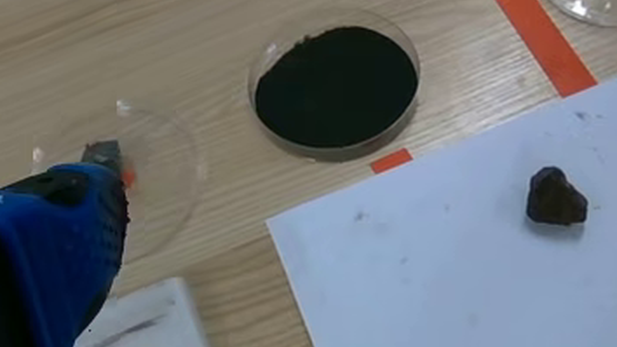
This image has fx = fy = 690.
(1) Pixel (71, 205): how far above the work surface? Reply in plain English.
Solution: Pixel (71, 205) is 20.9 centimetres above the work surface.
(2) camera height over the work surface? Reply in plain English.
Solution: The lens's height over the work surface is 29.2 centimetres.
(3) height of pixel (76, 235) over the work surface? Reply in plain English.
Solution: Pixel (76, 235) is 20.6 centimetres above the work surface.
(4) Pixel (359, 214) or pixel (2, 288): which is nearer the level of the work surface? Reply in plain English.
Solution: Of pixel (359, 214) and pixel (2, 288), pixel (359, 214) is lower.
